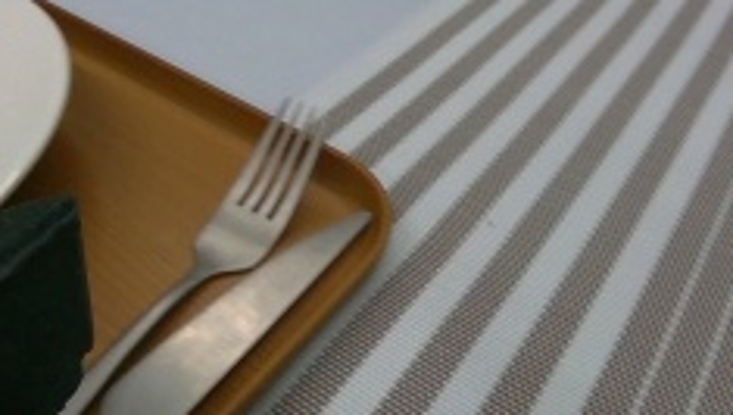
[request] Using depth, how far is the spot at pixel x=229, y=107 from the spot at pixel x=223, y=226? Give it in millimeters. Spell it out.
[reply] Fifty-six millimetres.
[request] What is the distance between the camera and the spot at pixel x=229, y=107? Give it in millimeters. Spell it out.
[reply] Two hundred fifty-five millimetres.
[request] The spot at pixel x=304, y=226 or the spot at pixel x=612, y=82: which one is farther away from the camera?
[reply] The spot at pixel x=612, y=82.
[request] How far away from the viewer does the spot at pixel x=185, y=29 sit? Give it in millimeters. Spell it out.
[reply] Three hundred seventeen millimetres.
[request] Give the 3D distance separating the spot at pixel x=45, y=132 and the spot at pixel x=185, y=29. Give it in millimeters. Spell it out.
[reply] One hundred thirty-three millimetres.
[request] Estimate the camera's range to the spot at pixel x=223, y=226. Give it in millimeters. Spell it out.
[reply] Two hundred twenty-one millimetres.
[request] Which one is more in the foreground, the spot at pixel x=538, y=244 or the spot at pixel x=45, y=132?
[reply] The spot at pixel x=45, y=132.
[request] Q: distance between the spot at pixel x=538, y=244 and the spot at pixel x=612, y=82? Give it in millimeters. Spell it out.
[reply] One hundred eleven millimetres.
